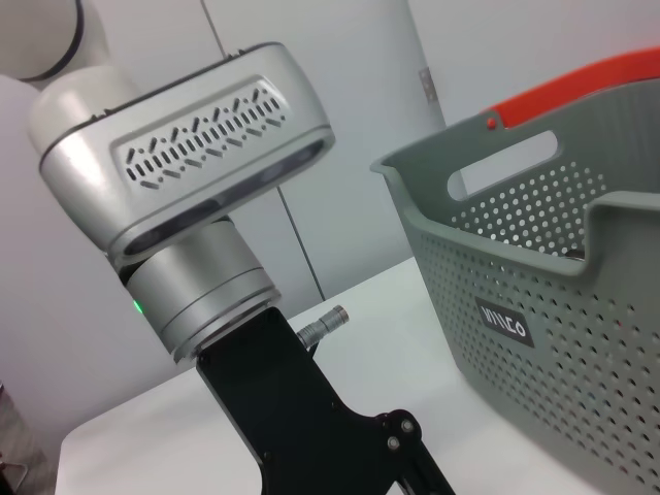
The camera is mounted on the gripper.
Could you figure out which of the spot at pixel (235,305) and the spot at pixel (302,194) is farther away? Of the spot at pixel (235,305) and the spot at pixel (302,194), the one with the larger depth is the spot at pixel (302,194).
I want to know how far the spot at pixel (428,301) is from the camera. The z-distance from the camera to the spot at pixel (428,301) is 71.9 cm.
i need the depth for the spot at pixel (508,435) The spot at pixel (508,435) appears at a camera distance of 45.2 cm.
